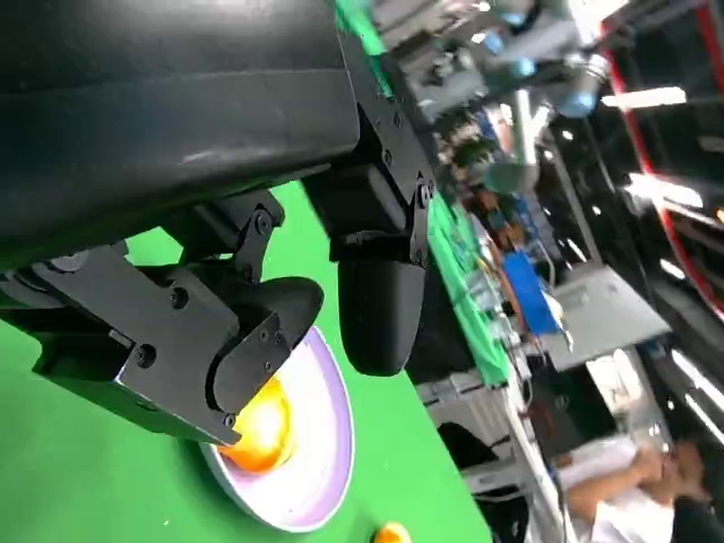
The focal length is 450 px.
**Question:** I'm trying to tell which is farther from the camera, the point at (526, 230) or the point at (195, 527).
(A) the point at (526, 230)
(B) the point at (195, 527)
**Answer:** (A) the point at (526, 230)

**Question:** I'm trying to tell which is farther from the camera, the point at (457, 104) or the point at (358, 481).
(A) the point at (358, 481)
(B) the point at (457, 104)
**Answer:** (B) the point at (457, 104)

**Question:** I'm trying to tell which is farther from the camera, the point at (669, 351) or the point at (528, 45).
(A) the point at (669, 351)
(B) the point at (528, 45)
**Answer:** (A) the point at (669, 351)

